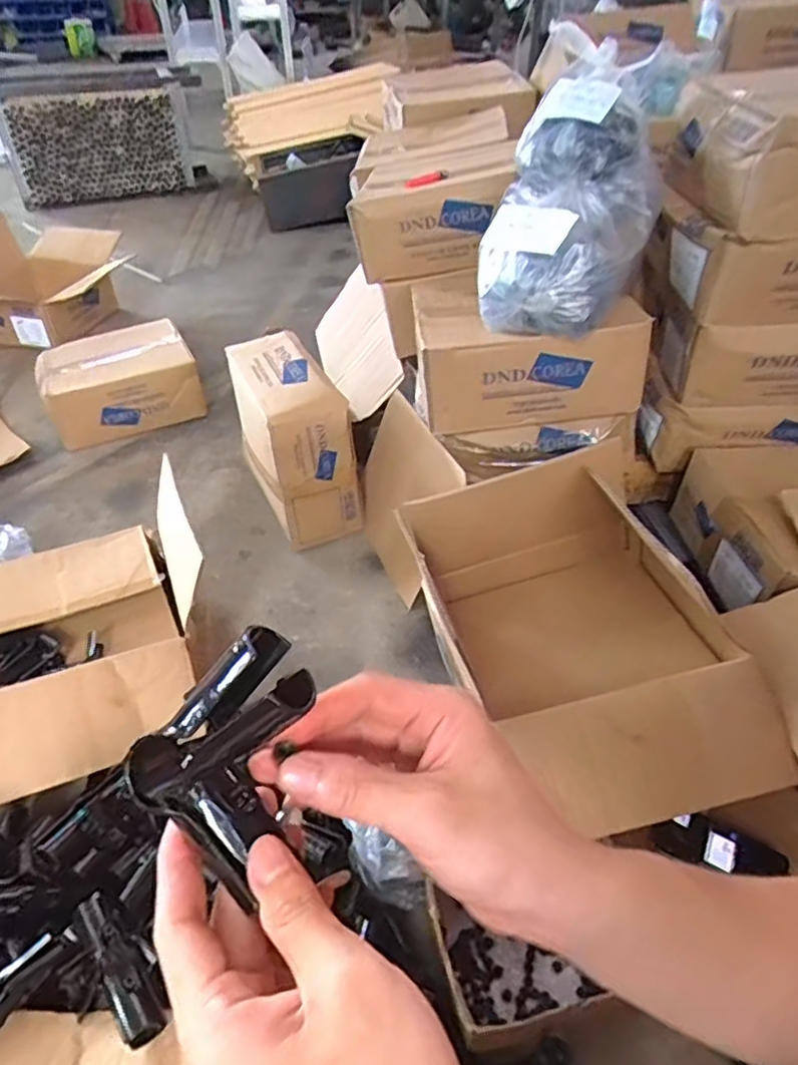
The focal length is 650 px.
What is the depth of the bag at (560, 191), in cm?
90.6
